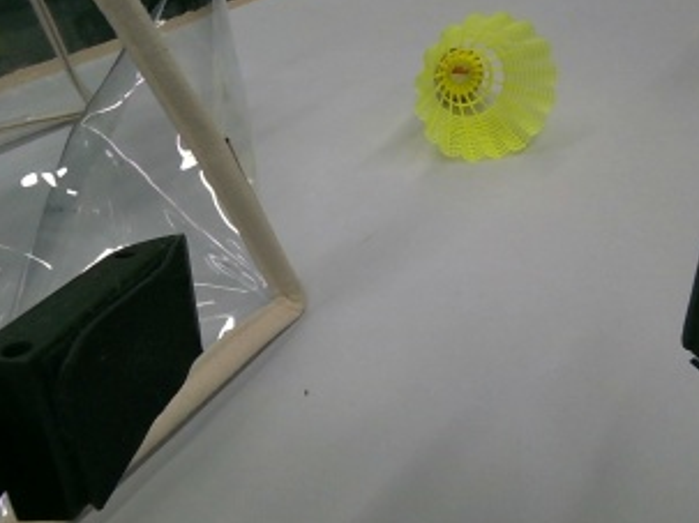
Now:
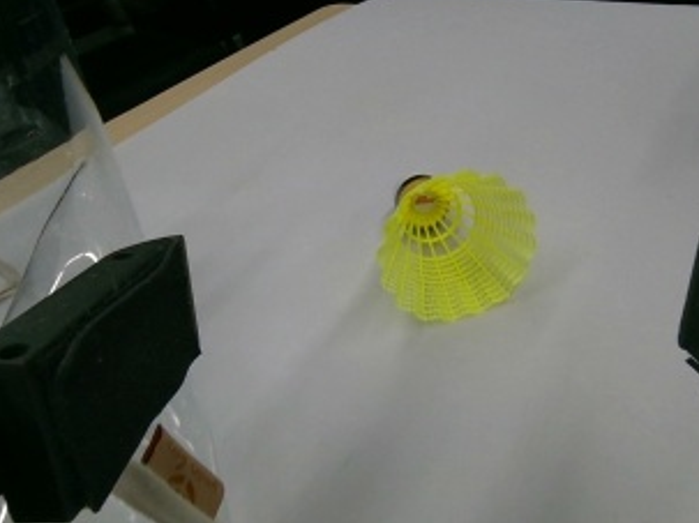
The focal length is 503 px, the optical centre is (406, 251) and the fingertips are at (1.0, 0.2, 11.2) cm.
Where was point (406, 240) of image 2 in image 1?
[439, 98]
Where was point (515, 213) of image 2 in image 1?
[540, 71]
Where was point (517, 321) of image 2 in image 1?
[530, 170]
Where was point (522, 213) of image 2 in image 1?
[546, 69]
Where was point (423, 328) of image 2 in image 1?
[446, 163]
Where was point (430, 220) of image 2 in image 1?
[463, 90]
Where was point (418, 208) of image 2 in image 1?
[454, 78]
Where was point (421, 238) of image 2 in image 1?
[453, 102]
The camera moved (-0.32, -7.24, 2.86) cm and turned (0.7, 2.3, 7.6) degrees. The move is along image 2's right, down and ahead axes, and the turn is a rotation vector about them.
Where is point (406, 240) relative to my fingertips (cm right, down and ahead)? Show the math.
Match in image 1: (439, 98)
Lens distortion: small
Without the rotation = (439, 98) rotated by (-0.7, -2.3, -7.6) degrees = (399, 103)
Parallax in y = 103 − 240 = -137 px
Pixels from centre = 103 − 251 = -148 px
Depth = (focal length × move down − pixels from centre × move ahead) / parallax = (503 × (-7.24) − (-148) × 2.86) / (-137) = (-3641.72 − (-423.28)) / (-137) = -3218.44 / (-137) = 23.5 cm
Right of the camera = (x − centre x) × depth / focal length = (406 − 406) × 23.5 / 503 = 0.0 cm
Down from the camera = (y − centre y) × depth / focal length = (240 − 251) × 23.5 / 503 = -0.5 cm
Offset = (right, down, depth) − fingertips = (0.0, -0.5, 23.5) − (1.0, 0.2, 11.2) = (-1.0, -0.7, 12.3) cm
Between the fingers? no
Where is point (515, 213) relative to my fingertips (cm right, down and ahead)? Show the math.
Match in image 1: (540, 71)
Lens distortion: small
Without the rotation = (540, 71) rotated by (-0.7, -2.3, -7.6) degrees = (494, 65)
Parallax in y = 65 − 213 = -148 px
Pixels from centre = 65 − 251 = -186 px
Depth = (focal length × move down − pixels from centre × move ahead) / parallax = (503 × (-7.24) − (-186) × 2.86) / (-148) = (-3641.72 − (-531.96)) / (-148) = -3109.76 / (-148) = 21.0 cm
Right of the camera = (x − centre x) × depth / focal length = (515 − 406) × 21.0 / 503 = 4.6 cm
Down from the camera = (y − centre y) × depth / focal length = (213 − 251) × 21.0 / 503 = -1.6 cm
Offset = (right, down, depth) − fingertips = (4.6, -1.6, 21.0) − (1.0, 0.2, 11.2) = (3.6, -1.8, 9.8) cm
Between the fingers? no
